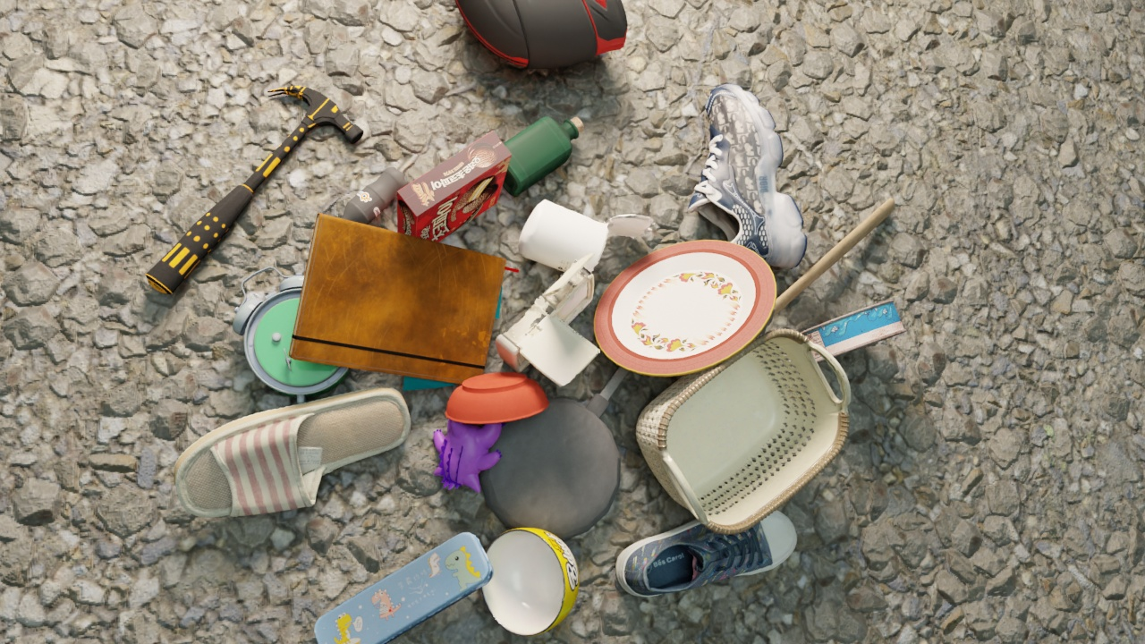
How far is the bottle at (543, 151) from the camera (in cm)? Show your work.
Edge pixels: (504, 180), (583, 125)
Physical size across the view ~ 12.6 cm
Apparent size = sqrt((583 - 504)**2 + (180 - 125)**2) = 96 px
Focal length ~ 820 px
Depth = focal length * physical size / apparent size = 820 * 12.6 / 96 = 107.6 cm
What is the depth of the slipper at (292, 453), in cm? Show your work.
Edge pixels: (174, 483), (408, 432)
Physical size across the view ~ 26.9 cm
Apparent size = sqrt((408 - 174)**2 + (483 - 432)**2) = 239 px
Depth = focal length * physical size / apparent size = 820 * 26.9 / 239 = 92.3 cm
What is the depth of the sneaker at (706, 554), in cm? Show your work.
Edge pixels: (616, 572), (795, 531)
Physical size across the view ~ 22.3 cm
Apparent size = sqrt((795 - 616)**2 + (572 - 531)**2) = 184 px
Depth = focal length * physical size / apparent size = 820 * 22.3 / 184 = 99.4 cm
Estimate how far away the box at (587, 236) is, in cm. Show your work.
Edge pixels: (528, 217), (645, 235)
Physical size across the view ~ 15.2 cm
Apparent size = sqrt((645 - 528)**2 + (235 - 217)**2) = 118 px
Depth = focal length * physical size / apparent size = 820 * 15.2 / 118 = 105.6 cm
